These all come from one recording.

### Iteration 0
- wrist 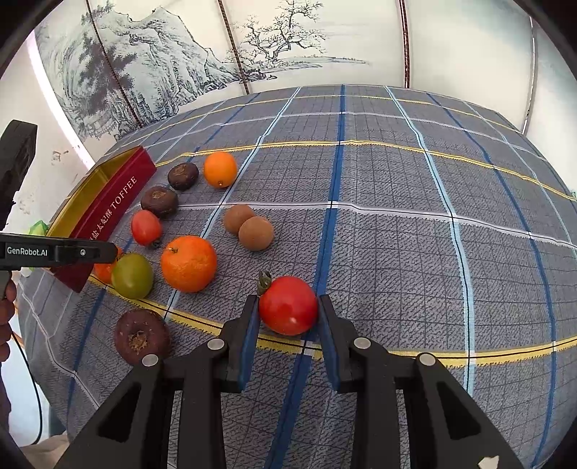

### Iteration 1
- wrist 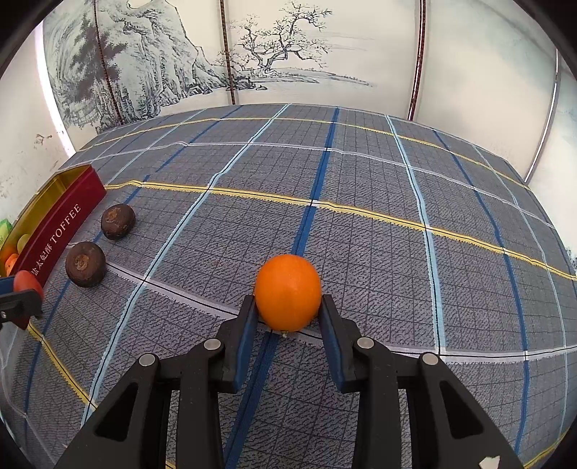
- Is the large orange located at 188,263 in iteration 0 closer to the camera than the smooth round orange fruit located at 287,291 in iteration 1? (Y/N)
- N.
